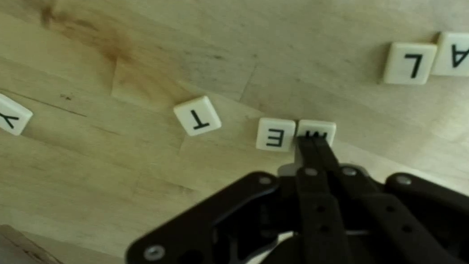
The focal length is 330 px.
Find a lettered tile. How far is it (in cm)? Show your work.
Location: (411, 56)
Opposite edges: (387, 62), (432, 64)
Apparent span = √((432 - 387)² + (64 - 62)²) = 45 px
Real span ≈ 1.9 cm
Depth = focal length · real span / apparent span = 330 · 1.9 / 45 = 13.9 cm
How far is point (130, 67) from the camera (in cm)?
15.6
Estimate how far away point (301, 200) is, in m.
0.101
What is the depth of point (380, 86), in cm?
15.5
